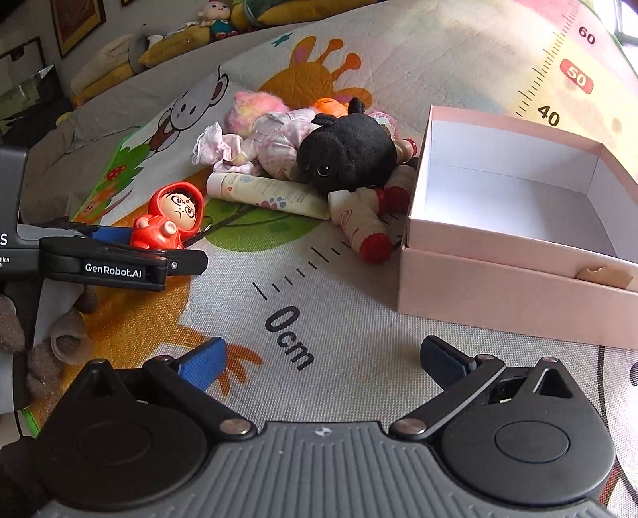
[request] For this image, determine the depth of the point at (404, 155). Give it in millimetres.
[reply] About 260 millimetres from the camera.
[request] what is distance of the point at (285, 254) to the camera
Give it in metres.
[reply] Looks like 0.220 metres.
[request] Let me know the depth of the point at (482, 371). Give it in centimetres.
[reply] Its depth is about 7.6 centimetres.
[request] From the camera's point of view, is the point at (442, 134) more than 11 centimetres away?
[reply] yes
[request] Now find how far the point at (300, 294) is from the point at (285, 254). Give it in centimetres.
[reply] Just about 4.3 centimetres.
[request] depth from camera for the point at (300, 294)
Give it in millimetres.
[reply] About 191 millimetres.
